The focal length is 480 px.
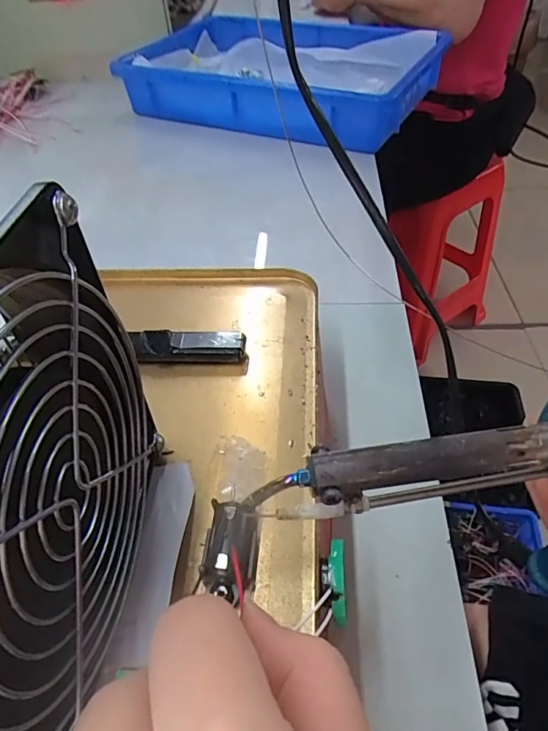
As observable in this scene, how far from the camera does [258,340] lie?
24.9 centimetres

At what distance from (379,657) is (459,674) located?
0.109 ft

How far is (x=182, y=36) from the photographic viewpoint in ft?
2.242

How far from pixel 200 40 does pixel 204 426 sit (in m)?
0.699

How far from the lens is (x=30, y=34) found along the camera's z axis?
0.692 meters

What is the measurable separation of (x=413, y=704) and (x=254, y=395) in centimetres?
14.3

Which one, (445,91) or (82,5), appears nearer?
(82,5)

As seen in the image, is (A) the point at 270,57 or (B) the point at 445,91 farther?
(B) the point at 445,91

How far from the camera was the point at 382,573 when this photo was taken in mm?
227

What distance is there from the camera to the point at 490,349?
1.447m

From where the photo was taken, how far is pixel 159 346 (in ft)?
0.780

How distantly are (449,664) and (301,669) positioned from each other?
127 millimetres

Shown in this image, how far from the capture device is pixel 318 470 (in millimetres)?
145

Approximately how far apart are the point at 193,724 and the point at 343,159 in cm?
21.1

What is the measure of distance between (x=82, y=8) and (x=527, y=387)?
1466mm

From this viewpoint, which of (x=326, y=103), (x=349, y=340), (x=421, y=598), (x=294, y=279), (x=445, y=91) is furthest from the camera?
(x=445, y=91)

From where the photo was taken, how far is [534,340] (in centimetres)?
141.3

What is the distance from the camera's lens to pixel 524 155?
99.5 centimetres

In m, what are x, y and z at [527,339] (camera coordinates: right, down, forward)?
(0.746, -0.076, 1.404)

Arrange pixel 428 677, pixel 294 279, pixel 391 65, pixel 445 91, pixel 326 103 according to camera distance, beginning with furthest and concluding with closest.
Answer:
1. pixel 445 91
2. pixel 391 65
3. pixel 326 103
4. pixel 294 279
5. pixel 428 677

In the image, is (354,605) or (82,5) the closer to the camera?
(354,605)

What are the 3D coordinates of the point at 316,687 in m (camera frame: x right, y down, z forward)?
(0.009, 0.073, 0.108)

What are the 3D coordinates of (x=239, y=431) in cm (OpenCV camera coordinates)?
(-1.5, 2.9, 21.2)
